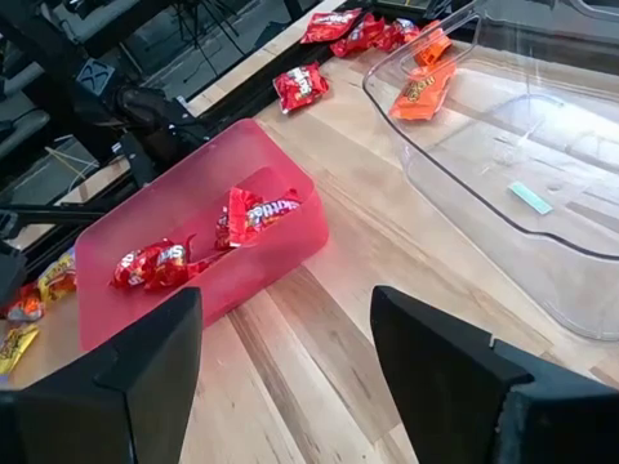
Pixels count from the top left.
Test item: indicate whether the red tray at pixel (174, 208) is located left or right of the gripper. left
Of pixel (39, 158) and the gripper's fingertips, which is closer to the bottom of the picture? the gripper's fingertips
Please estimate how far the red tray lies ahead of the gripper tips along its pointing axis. 400 mm
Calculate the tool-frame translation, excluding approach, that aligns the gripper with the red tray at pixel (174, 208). left: 109 mm, then down: 99 mm
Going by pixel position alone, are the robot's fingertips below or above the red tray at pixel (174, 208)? below
